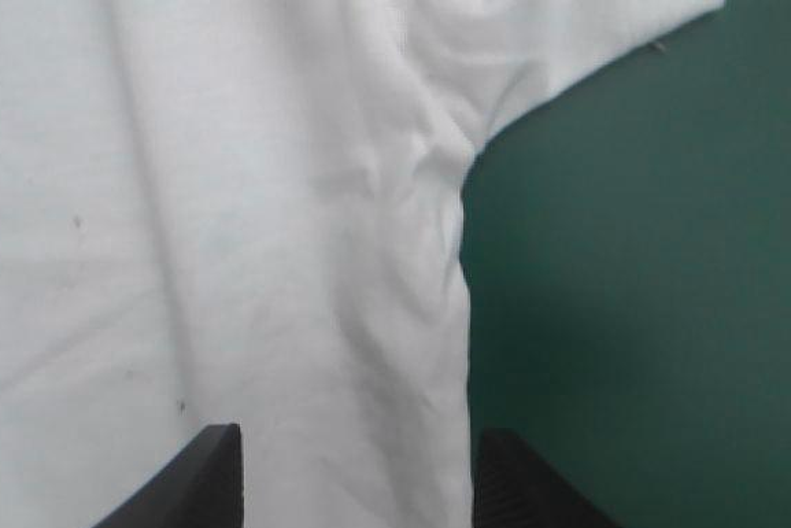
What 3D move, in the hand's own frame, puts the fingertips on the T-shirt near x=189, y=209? 43 mm left, then 33 mm up, then 69 mm forward
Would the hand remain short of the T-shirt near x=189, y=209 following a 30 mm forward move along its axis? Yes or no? Yes
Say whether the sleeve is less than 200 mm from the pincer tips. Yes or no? Yes
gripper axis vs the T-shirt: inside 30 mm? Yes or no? No
